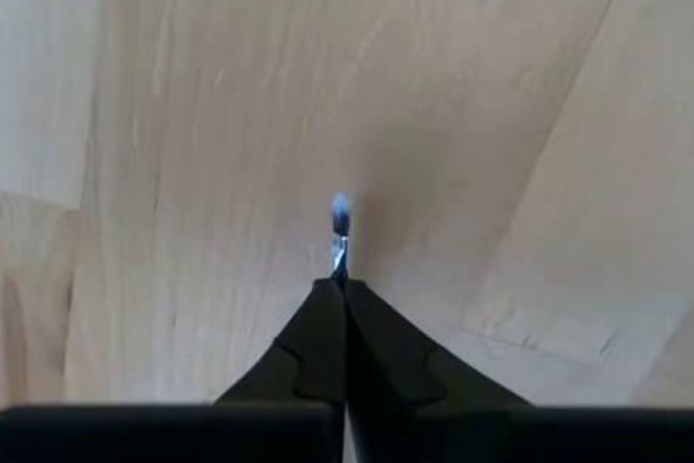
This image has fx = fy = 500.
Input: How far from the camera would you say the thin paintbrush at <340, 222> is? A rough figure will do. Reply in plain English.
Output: Depth: 11 centimeters.
